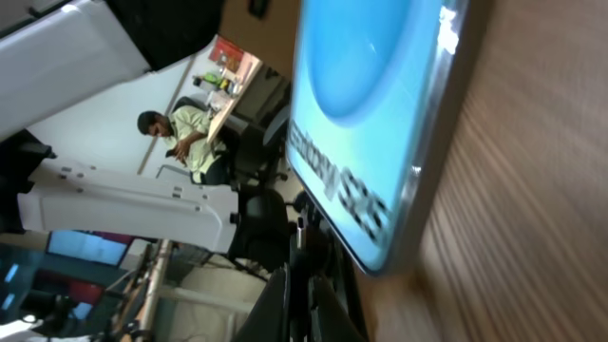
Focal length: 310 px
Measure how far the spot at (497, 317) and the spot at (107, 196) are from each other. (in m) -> Roughly 0.361 m.
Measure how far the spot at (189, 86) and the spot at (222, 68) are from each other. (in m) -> Roughly 0.425 m.
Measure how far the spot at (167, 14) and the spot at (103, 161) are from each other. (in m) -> Roughly 3.080 m.
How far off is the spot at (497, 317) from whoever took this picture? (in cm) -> Roughly 24.4 cm.
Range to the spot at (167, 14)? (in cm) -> Roughly 20.3 cm.
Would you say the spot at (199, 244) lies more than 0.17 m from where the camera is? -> Yes.
